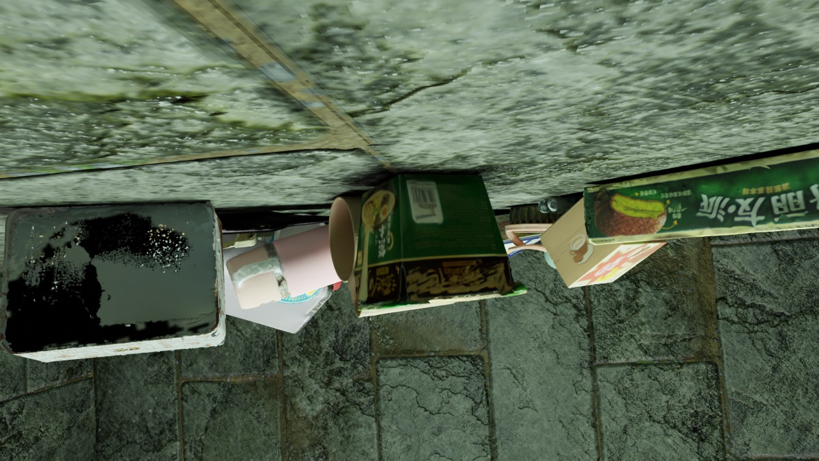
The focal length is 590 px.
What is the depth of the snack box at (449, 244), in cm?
49.2
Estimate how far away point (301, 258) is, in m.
0.983
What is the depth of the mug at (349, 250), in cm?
57.9
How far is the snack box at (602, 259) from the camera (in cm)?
71.3
